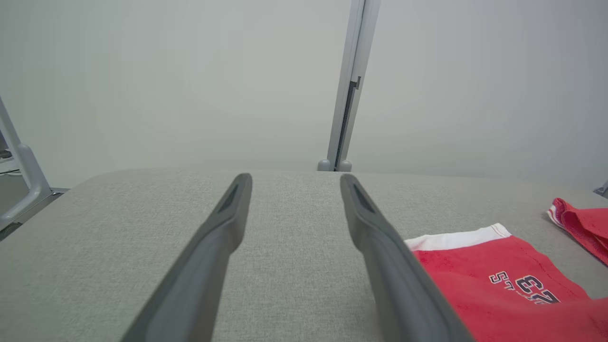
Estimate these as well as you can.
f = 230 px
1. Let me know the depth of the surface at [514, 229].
~12.7in
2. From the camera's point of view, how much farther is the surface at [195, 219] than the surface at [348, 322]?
~4.0in
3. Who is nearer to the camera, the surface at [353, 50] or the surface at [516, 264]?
The surface at [516, 264]
